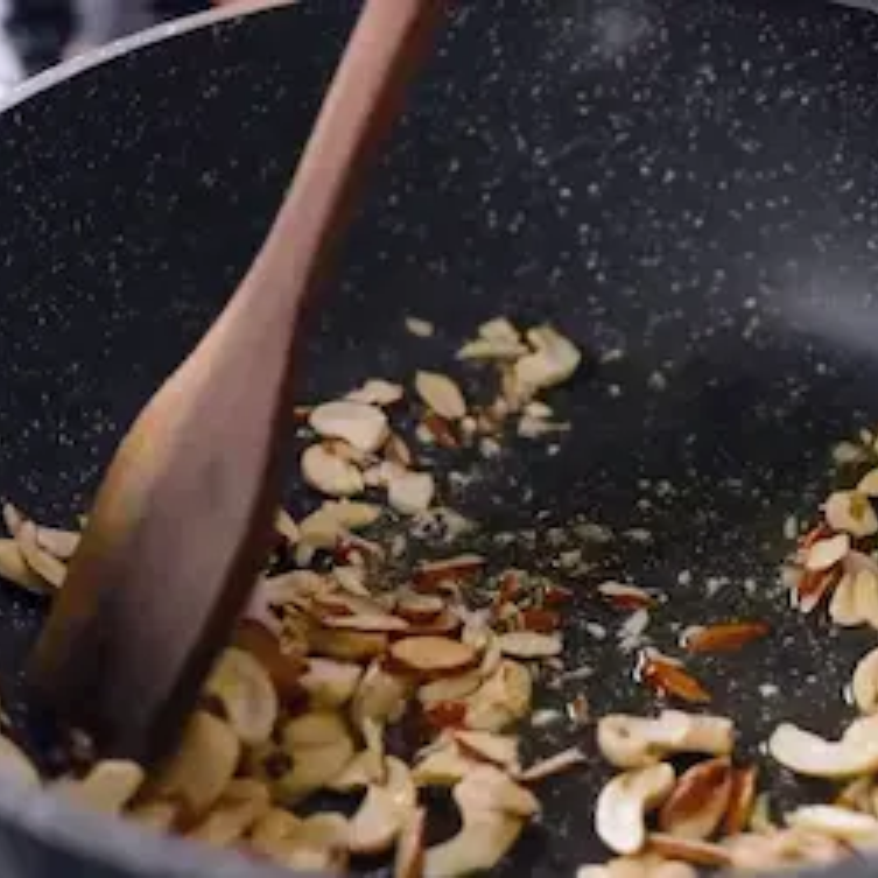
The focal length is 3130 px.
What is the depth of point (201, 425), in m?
0.564
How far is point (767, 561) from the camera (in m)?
0.635
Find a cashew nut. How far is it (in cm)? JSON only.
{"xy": [662, 736], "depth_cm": 58.6}
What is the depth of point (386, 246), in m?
0.691
